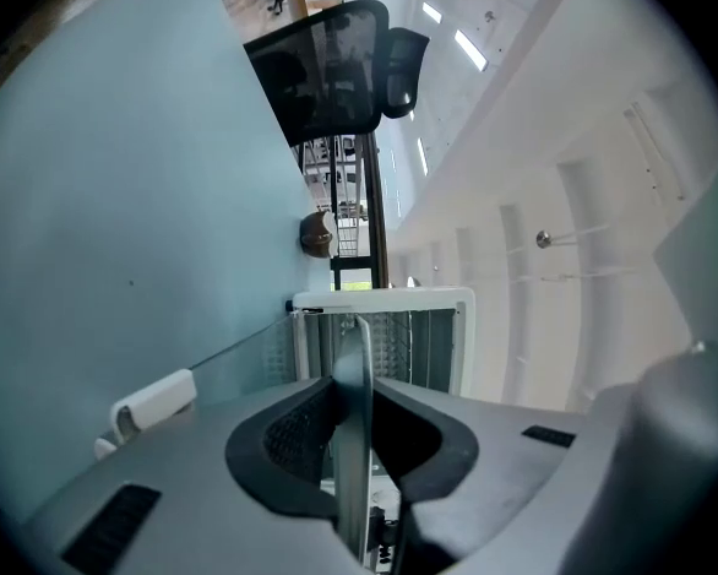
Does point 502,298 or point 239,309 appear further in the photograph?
point 502,298

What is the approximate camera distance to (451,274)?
4415mm

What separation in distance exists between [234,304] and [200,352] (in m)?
0.055

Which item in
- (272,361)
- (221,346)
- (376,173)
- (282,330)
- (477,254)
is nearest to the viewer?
(221,346)

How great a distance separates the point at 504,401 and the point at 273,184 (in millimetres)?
4514

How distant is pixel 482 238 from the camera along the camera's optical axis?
3383 millimetres

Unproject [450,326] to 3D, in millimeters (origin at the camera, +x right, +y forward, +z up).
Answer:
(133, 253, -57)

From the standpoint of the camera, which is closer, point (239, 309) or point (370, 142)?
point (239, 309)

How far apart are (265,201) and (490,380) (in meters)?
4.568

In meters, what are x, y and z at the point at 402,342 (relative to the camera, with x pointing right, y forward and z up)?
(0.115, 0.472, -0.145)

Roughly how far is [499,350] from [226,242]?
4246mm

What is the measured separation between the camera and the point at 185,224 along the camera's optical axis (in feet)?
0.296

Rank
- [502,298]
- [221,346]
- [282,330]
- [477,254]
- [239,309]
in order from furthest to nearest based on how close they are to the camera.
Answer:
[477,254] > [502,298] > [282,330] > [239,309] > [221,346]

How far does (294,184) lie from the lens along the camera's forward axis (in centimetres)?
31.8

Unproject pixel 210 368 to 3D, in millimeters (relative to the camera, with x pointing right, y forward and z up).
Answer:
(-106, 104, -59)

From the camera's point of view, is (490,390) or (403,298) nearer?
(403,298)

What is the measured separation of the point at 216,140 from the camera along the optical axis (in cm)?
10.5

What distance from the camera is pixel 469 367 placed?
0.765 ft

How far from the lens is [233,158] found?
0.133 metres

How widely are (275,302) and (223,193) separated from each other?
14.7 centimetres

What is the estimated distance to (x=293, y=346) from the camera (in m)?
0.242

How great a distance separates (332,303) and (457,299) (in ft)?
0.552

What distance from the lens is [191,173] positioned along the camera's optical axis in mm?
88
